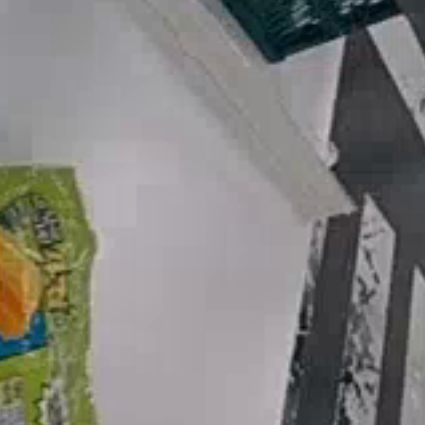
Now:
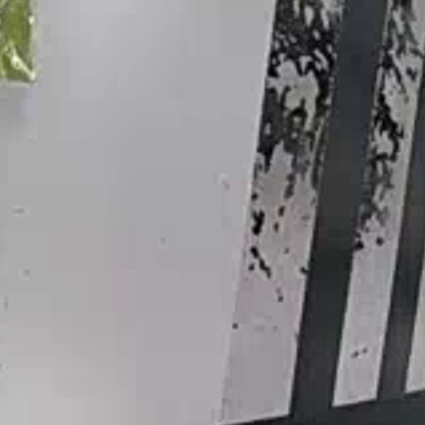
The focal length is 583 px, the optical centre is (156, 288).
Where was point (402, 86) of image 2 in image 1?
[361, 400]
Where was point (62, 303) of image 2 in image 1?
out of view
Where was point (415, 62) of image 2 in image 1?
[372, 377]
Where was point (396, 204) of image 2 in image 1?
out of view
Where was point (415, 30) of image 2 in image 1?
[372, 350]
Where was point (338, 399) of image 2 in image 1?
out of view
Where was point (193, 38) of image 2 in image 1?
out of view
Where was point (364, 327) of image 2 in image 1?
out of view
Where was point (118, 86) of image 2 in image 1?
out of view
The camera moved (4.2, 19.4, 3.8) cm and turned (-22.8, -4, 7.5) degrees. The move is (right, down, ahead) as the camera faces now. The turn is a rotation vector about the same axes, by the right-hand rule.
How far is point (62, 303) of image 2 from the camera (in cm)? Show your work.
In image 1: out of view, so can't triangulate
Depth by eye: about 35.8 cm
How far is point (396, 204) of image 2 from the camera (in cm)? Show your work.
In image 1: out of view, so can't triangulate
Depth by eye: about 248.6 cm
